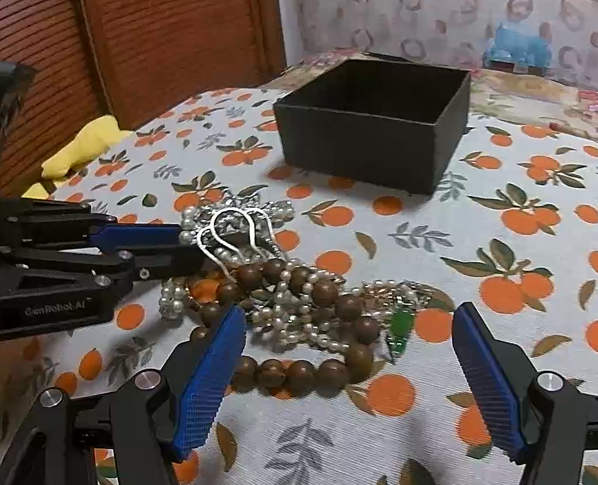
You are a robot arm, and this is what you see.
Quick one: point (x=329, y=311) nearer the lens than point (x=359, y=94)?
yep
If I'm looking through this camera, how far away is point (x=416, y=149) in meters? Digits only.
0.217
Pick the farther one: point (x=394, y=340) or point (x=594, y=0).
point (x=594, y=0)
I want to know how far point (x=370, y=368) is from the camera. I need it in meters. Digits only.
0.153
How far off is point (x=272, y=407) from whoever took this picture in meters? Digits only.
0.154
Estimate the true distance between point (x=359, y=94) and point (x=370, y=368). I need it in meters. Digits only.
0.283
